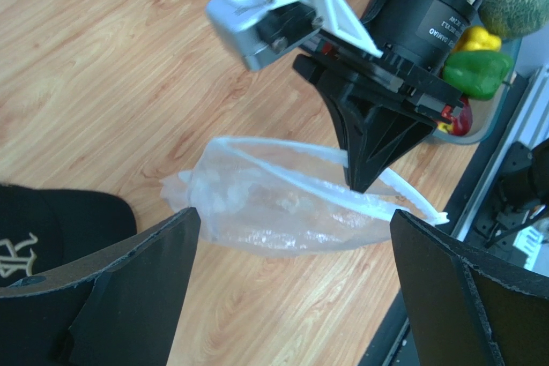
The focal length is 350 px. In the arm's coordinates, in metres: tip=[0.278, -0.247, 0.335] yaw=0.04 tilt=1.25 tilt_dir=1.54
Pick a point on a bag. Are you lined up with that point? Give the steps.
Bag: pixel (324, 223)
Where the gripper would land, going straight down: (243, 278)
Error right in the image ≈ 0.042 m
Error up in the image ≈ 0.023 m
Image right, in the arm's axes = (cos(yaw), sin(yaw)) = (cos(0.04), sin(0.04)) = (0.999, 0.040)
Image up, in the arm's axes = (-sin(yaw), cos(yaw)) = (-0.040, 0.999)
Move = error right × image right + error up × image up = 0.042 × (0.999, 0.040) + 0.023 × (-0.040, 0.999) = (0.041, 0.025) m
Target = tip + move = (0.278, -0.247) + (0.041, 0.025) = (0.319, -0.222) m
Distance to move = √(0.041² + 0.025²) = 0.048 m
Lined up (within 0.02 m)? 0.048 ≥ 0.02, so no
